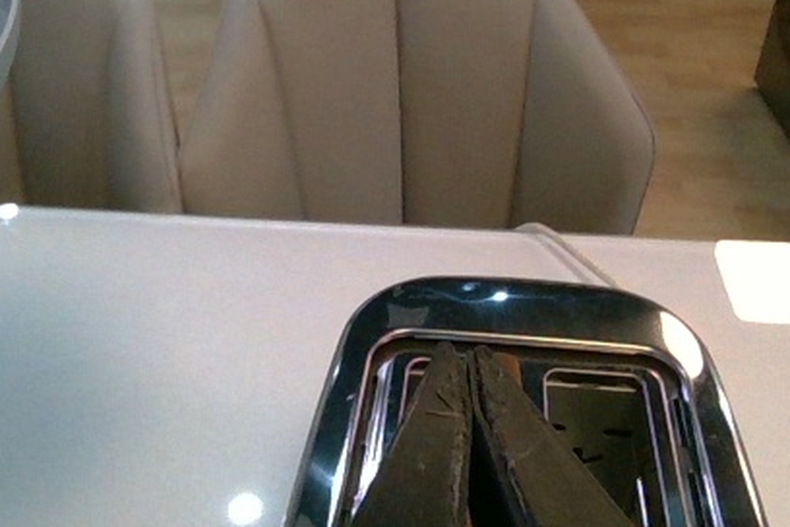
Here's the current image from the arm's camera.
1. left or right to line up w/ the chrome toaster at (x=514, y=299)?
right
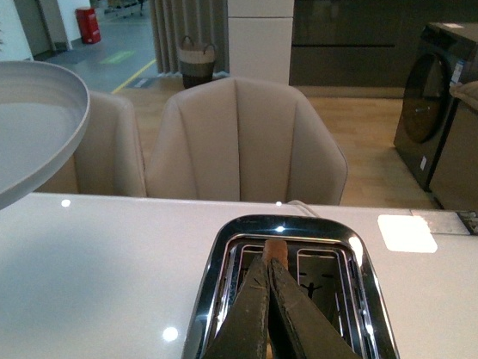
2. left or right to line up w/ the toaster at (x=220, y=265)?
left
